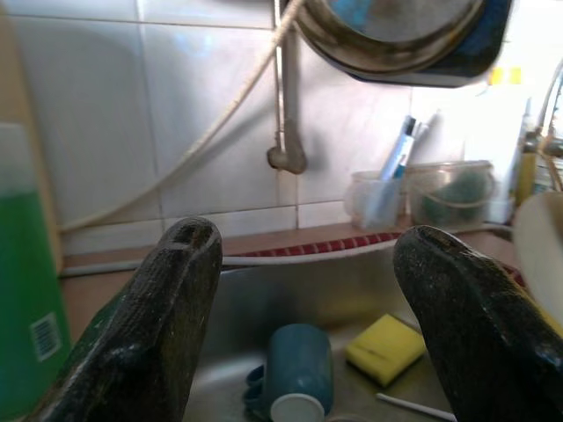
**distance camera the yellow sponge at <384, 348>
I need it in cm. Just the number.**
45.0

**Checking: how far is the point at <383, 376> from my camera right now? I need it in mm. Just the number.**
418

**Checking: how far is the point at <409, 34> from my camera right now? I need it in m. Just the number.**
0.422

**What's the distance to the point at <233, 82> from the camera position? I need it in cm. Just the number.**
44.4

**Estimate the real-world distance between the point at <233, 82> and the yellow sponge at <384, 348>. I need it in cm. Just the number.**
38.9

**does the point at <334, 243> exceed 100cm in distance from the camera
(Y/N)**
N

